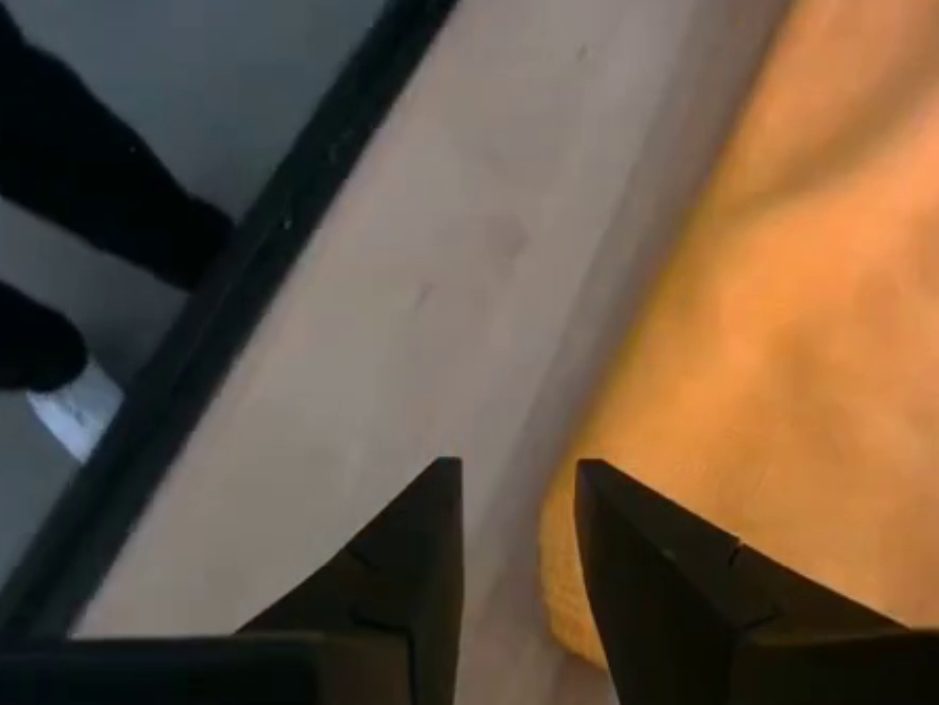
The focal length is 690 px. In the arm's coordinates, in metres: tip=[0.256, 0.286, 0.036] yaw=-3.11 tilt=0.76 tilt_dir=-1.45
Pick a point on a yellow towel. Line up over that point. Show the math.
Yellow towel: at (874, 394)
Going straight down, the gripper lands at: (534, 532)
Gap right in the picture: about 0.079 m
Gap up in the picture: about 0.031 m
Picture right, in the arm's axes = (cos(yaw), sin(yaw)) = (cos(-3.11), sin(-3.11)) = (-1.000, -0.032)
Picture up, in the arm's axes = (-sin(yaw), cos(yaw)) = (0.032, -1.000)
Move = gap right * picture right + gap up * picture up = 0.079 * (-1.000, -0.032) + 0.031 * (0.032, -1.000) = (-0.078, -0.034) m
New position = tip + move = (0.256, 0.286) + (-0.078, -0.034) = (0.178, 0.252) m
Distance to move = sqrt((-0.078)^2 + (-0.034)^2) = 0.085 m
Lined up to begin with (within 0.02 m)? 0.085 >= 0.02, so no
